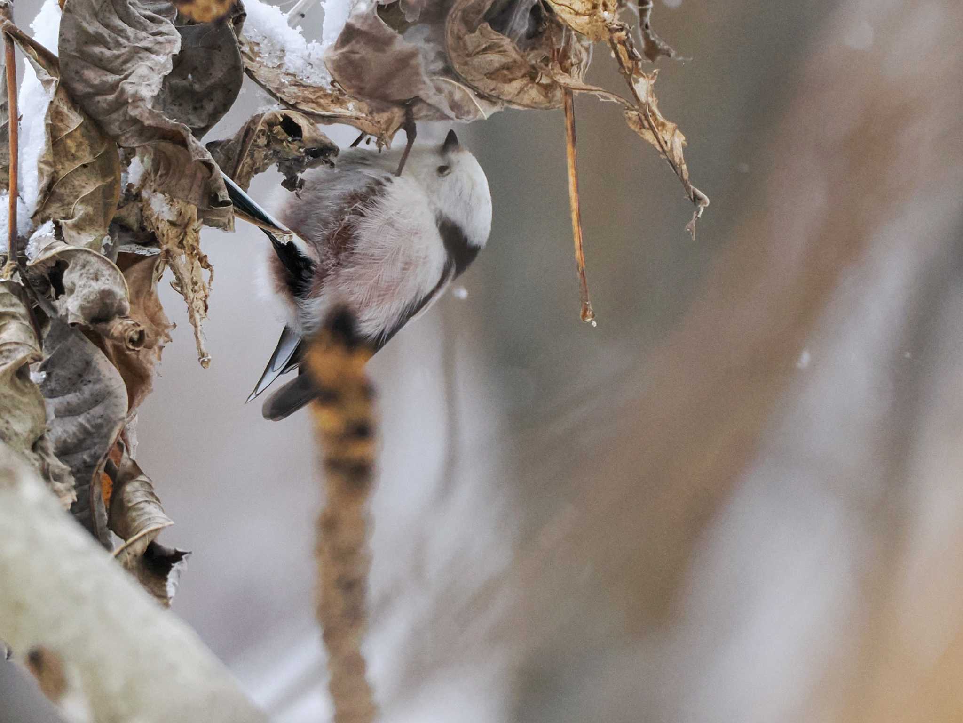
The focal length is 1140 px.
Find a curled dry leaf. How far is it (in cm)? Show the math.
Position in the image: (83, 414)
Endpoints: (69, 326), (108, 548)
Span in the image = √((108 − 69)² + (548 − 326)²) = 225 px
Physical span ≈ 4.9 cm
Distance = focal length × physical span ÷ span in the image = 1140 × 4.9 ÷ 225 = 24.8 cm
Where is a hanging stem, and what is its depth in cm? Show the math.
Position in the image: (577, 209)
Endpoints: (565, 90), (587, 321)
Span in the image = √((587 − 565)² + (321 − 90)²) = 232 px
Physical span ≈ 6.1 cm
Distance = focal length × physical span ÷ span in the image = 1140 × 6.1 ÷ 232 = 30.0 cm
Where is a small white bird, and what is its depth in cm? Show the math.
Position in the image: (370, 247)
Endpoints: (248, 397), (468, 152)
Span in the image = √((468 − 248)² + (397 − 152)²) = 329 px
Physical span ≈ 9.2 cm
Distance = focal length × physical span ÷ span in the image = 1140 × 9.2 ÷ 329 = 31.9 cm
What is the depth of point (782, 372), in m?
0.457
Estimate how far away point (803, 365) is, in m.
0.457
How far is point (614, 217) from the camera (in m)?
0.436
